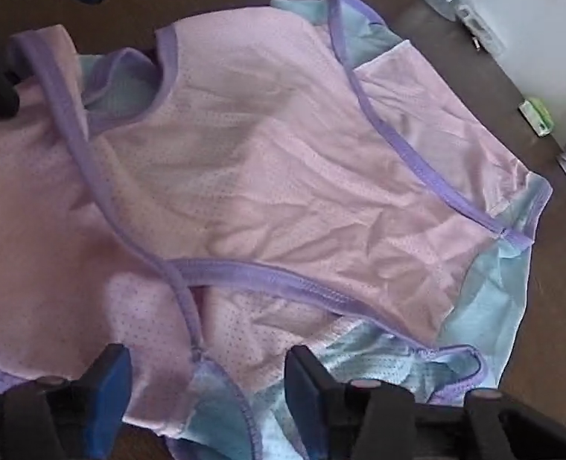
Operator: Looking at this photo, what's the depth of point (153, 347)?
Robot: Roughly 17.7 cm
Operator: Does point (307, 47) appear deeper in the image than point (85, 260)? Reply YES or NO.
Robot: YES
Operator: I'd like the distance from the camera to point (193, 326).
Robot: Roughly 18.4 cm
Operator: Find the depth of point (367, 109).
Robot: Roughly 37.0 cm
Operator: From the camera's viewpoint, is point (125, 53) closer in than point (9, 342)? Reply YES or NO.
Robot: NO
